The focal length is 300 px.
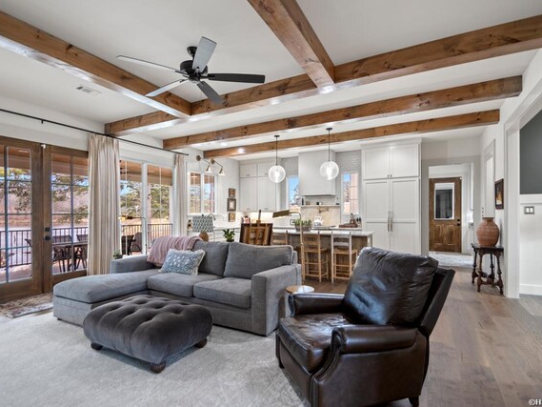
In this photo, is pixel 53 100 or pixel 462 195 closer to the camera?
pixel 53 100

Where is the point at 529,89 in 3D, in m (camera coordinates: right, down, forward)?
(2.77, -1.23, 3.37)

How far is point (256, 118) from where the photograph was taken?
5.21 metres

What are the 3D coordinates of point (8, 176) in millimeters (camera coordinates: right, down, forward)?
(-3677, -373, 4128)

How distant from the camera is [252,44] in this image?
2900 millimetres

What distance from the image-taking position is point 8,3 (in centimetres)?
228

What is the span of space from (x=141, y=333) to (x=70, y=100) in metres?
3.68

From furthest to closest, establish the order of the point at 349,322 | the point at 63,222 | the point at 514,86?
1. the point at 63,222
2. the point at 514,86
3. the point at 349,322

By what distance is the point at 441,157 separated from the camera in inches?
271

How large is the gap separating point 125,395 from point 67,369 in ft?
2.28

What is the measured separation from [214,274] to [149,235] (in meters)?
3.01

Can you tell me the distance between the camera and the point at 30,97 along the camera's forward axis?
13.5ft

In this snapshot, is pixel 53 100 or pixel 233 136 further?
pixel 233 136

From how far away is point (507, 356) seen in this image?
2.67 meters

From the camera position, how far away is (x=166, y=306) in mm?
2708

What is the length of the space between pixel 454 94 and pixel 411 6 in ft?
6.53

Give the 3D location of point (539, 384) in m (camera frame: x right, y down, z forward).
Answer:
(1.94, 1.31, 2.26)

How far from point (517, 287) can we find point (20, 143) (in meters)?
7.34

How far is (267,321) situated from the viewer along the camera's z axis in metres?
2.95

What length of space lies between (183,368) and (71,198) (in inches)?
150

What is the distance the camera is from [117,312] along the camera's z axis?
8.42ft

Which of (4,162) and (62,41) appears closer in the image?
(62,41)

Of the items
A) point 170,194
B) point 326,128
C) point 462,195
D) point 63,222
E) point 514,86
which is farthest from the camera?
point 462,195
